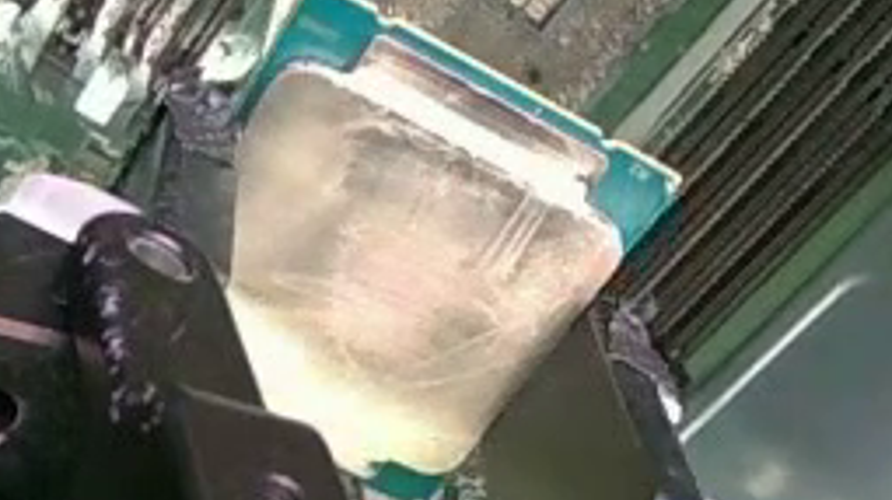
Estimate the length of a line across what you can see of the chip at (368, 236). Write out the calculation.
True size ≈ 4.0 cm
Edges: (237, 160), (551, 343)
Apparent size = √((551 - 237)² + (343 - 160)²) = 363 px
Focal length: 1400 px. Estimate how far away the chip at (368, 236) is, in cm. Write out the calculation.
Distance from the camera = focal length × true size / apparent size = 1400 × 4.0 / 363 = 15.4 cm
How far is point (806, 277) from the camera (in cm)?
29.3
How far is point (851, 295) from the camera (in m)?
0.285
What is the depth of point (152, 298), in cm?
10.7
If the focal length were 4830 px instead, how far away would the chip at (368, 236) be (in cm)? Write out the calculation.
Distance from the camera = focal length × true size / apparent size = 4830 × 4.0 / 363 = 53.2 cm
